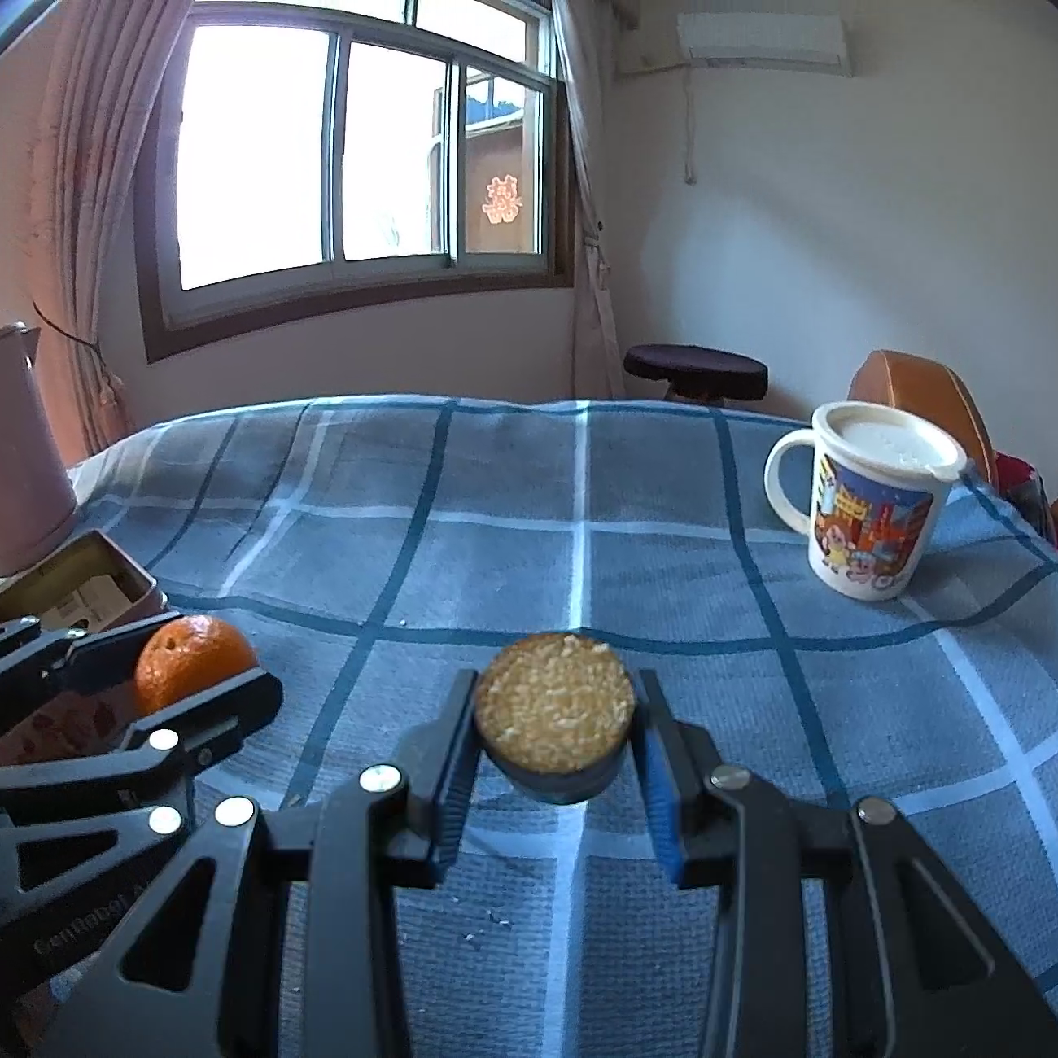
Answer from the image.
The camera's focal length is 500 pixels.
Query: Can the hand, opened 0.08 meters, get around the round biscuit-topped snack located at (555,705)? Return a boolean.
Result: True
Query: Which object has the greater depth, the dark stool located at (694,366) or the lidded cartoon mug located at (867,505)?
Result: The dark stool
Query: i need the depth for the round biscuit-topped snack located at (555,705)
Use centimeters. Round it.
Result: ~10 centimeters
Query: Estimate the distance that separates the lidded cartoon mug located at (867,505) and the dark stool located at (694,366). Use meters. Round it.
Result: ~1.77 meters
